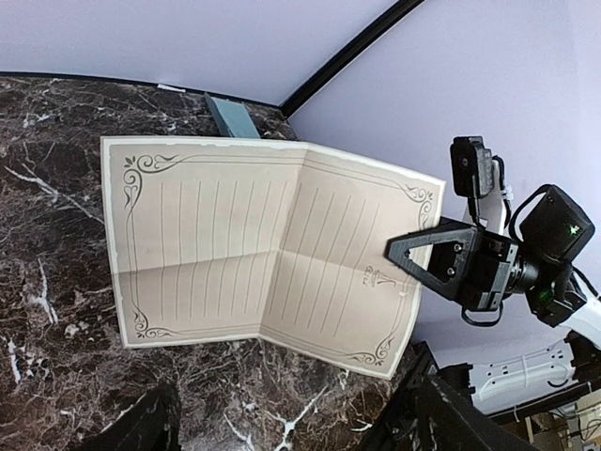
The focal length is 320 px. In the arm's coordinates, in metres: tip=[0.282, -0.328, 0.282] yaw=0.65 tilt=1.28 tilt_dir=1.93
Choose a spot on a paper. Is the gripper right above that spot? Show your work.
Paper: pixel (242, 239)
Going straight down, the gripper lands at: (111, 422)
Gap right in the image: about 0.020 m
Gap up in the image: about 0.127 m
Image right, in the arm's axes = (cos(yaw), sin(yaw)) = (cos(0.65), sin(0.65)) = (0.796, 0.605)
Image up, in the arm's axes = (-sin(yaw), cos(yaw)) = (-0.605, 0.796)
Move = gap right * image right + gap up * image up = 0.020 * (0.796, 0.605) + 0.127 * (-0.605, 0.796) = (-0.061, 0.113) m
Target = tip + move = (0.282, -0.328) + (-0.061, 0.113) = (0.221, -0.215) m
Length of the move = sqrt((-0.061)^2 + 0.113^2) = 0.128 m
Lined up (within 0.02 m)? 0.128 >= 0.02, so no
